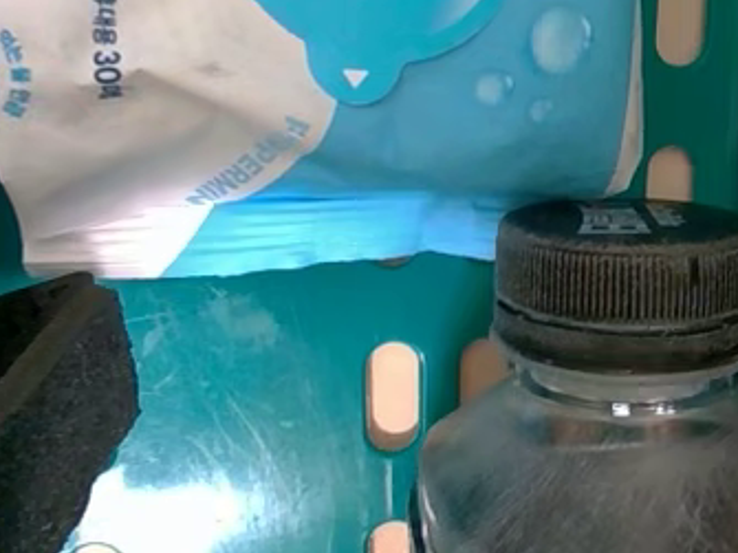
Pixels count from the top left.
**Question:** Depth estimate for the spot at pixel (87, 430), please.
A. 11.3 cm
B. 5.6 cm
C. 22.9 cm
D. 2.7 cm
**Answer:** A.

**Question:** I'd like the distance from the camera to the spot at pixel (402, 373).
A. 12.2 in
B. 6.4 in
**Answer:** B.

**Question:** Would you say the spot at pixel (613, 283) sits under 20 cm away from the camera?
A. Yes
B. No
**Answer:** A.

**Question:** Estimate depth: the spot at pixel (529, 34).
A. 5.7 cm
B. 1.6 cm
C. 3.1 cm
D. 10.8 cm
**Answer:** D.

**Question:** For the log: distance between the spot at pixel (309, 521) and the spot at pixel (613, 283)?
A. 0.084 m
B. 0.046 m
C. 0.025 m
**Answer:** A.

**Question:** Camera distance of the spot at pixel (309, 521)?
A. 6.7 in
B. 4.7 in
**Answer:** A.

